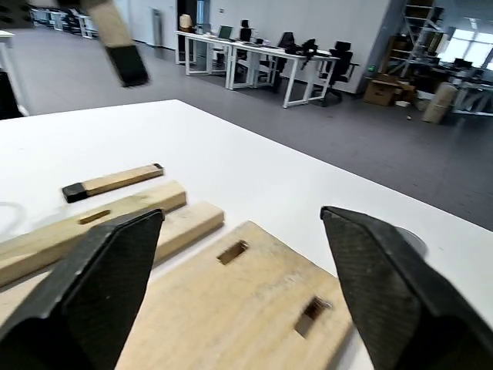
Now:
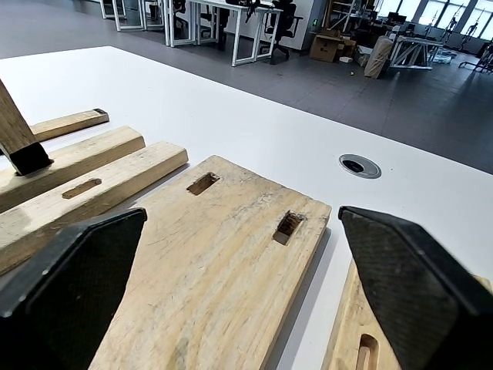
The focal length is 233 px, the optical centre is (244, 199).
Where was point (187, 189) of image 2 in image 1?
[218, 257]
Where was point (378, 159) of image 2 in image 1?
[427, 236]
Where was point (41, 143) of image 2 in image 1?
[105, 193]
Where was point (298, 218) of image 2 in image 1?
[324, 306]
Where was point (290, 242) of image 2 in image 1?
[312, 336]
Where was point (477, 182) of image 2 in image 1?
out of view
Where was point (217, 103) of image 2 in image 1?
[261, 159]
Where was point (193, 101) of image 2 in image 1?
[239, 156]
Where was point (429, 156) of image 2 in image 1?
[489, 235]
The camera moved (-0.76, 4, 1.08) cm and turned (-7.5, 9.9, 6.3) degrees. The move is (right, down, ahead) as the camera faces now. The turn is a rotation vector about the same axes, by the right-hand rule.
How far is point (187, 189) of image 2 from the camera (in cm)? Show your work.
In image 1: (218, 257)
Lens distortion: small
Without the rotation = (218, 257) rotated by (7.5, -9.9, -6.3) degrees = (182, 232)
Shift in y = 232 - 189 = 43 px
Pixels from centre = 232 - 199 = 33 px
Depth = (focal length * move down - pixels from centre * move ahead) / shift = (233 * 4 - 33 * 1.08) / 43 = (932 - 35.64) / 43 = 896.36 / 43 = 20.8 cm
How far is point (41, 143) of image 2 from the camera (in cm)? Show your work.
In image 1: (105, 193)
Lens distortion: small
Without the rotation = (105, 193) rotated by (7.5, -9.9, -6.3) degrees = (40, 179)
Shift in y = 179 - 143 = 36 px
Pixels from centre = 179 - 199 = -20 px
Depth = (focal length * move down - pixels from centre * move ahead) / shift = (233 * 4 - (-20) * 1.08) / 36 = (932 - (-21.6)) / 36 = 953.6 / 36 = 26.5 cm
